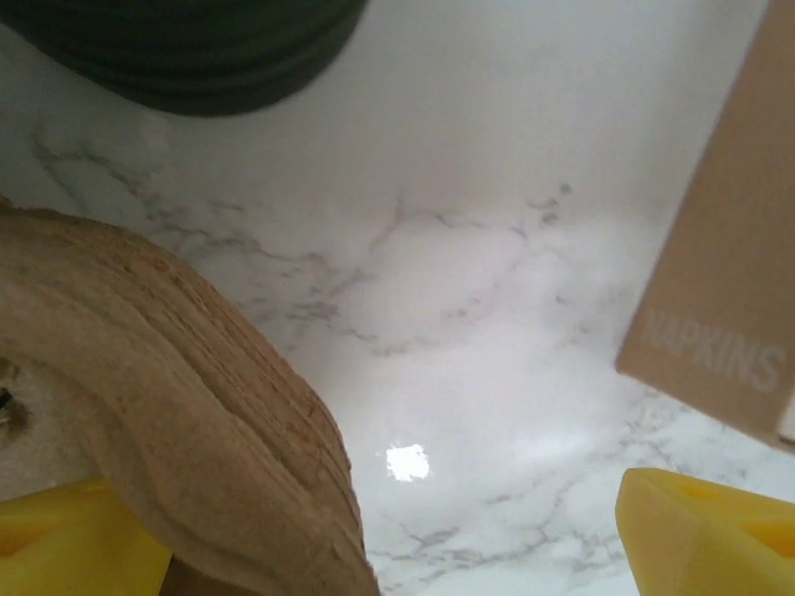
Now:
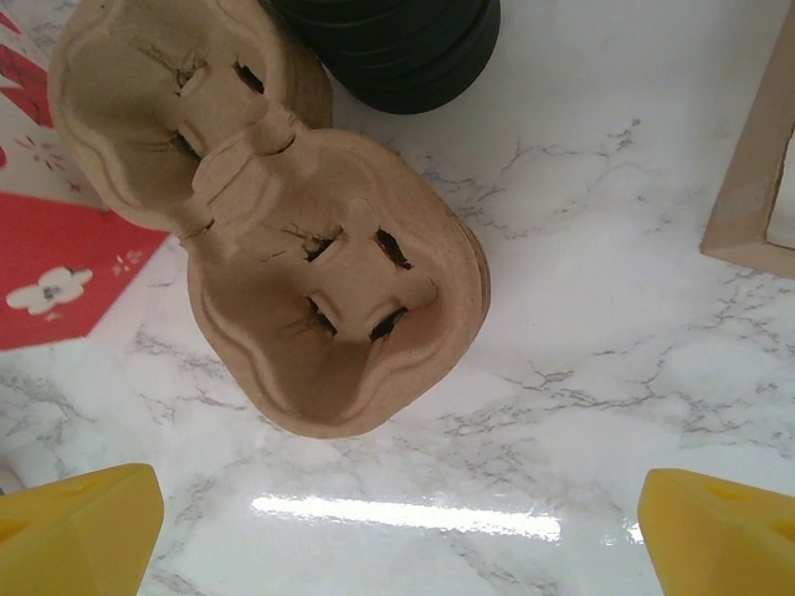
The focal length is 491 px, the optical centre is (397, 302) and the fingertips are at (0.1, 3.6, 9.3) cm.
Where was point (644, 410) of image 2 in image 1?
[535, 558]
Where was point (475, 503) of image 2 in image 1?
out of view
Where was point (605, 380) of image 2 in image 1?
[496, 531]
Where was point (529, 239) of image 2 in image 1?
[410, 355]
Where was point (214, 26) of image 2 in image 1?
out of view
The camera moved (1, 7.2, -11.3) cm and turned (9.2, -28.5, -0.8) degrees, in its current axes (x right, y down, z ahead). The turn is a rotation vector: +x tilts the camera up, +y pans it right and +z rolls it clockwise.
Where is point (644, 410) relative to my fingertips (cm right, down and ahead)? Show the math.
In image 1: (535, 558)
Lens distortion: small
Corrected for the turn = (535, 558) rotated by (-9.2, 28.5, 0.8) degrees = (917, 800)
Shift in y = 800 - 410 = 390 px
Pixels from centre = 800 - 302 = 498 px
Depth = (focal length · move down - pixels from centre · move ahead) / shift = (491 · 7.2 - 498 · (-11.3)) / 390 = (3535.2 - (-5627.4)) / 390 = 9162.6 / 390 = 23.5 cm
Right of the camera = (x - centre x) · depth / focal length = (644 - 397) · 23.5 / 491 = 11.8 cm
Down from the camera = (y - centre y) · depth / focal length = (410 - 302) · 23.5 / 491 = 5.2 cm
Offset = (right, down, depth) - fingertips = (11.8, 5.2, 23.5) - (0.1, 3.6, 9.3) = (11.7, 1.6, 14.2) cm
If I closed now, would that point be between the fingertips? no
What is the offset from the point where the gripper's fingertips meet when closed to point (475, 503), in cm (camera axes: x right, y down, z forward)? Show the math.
In image 1: out of view, so can't triangulate
Depth by eye ≈ 25.7 cm
Right of the camera = (x - centre x) · depth / focal length = (475 - 397) · 25.7 / 491 = 4.1 cm
Down from the camera = (y - centre y) · depth / focal length = (503 - 302) · 25.7 / 491 = 10.5 cm
Offset = (right, down, depth) - fingertips = (4.1, 10.5, 25.7) - (0.1, 3.6, 9.3) = (4.0, 6.9, 16.4) cm
If I closed now, would that point be between the fingertips? no
